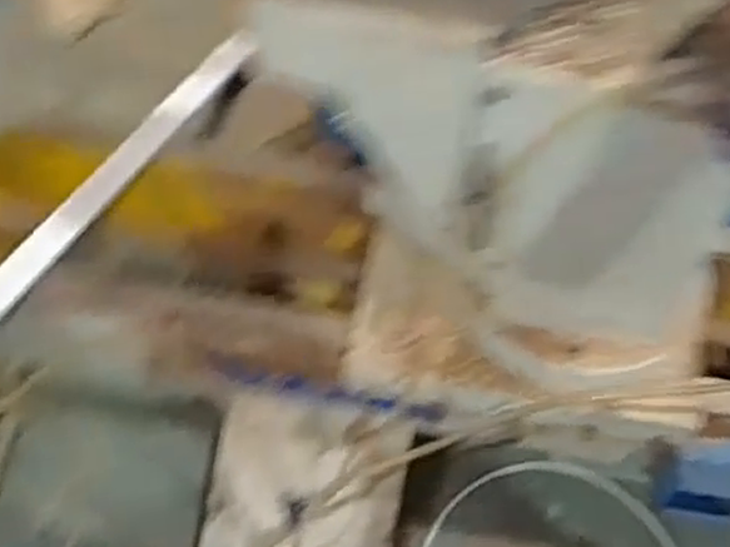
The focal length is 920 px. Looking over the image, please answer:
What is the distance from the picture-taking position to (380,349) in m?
0.938

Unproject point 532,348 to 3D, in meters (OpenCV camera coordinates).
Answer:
(0.166, 0.074, 0.900)

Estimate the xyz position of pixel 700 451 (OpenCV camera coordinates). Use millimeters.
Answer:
(377, 200, 1015)

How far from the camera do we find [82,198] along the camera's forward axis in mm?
1057

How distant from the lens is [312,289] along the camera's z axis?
1.162 metres

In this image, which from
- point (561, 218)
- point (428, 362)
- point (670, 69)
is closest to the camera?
point (670, 69)

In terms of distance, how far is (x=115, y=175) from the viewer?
1086mm

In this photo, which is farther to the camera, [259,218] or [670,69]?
[259,218]

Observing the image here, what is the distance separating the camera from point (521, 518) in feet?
3.888

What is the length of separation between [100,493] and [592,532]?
2.129 feet

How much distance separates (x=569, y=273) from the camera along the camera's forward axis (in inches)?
33.75

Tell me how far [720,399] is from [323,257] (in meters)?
0.503

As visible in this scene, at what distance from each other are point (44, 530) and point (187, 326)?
1.307 feet

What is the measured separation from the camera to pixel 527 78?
67.5cm

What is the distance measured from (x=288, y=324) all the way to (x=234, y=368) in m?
0.082

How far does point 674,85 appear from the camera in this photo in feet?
2.079

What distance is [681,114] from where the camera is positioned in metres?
0.649

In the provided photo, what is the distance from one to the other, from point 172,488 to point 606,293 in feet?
2.181

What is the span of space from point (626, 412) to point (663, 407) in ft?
0.118

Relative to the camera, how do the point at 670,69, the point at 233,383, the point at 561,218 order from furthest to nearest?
the point at 233,383, the point at 561,218, the point at 670,69

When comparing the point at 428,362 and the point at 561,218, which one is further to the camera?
the point at 428,362

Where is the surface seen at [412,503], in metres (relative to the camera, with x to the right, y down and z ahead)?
(0.062, 0.298, 1.186)

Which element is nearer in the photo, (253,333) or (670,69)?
(670,69)
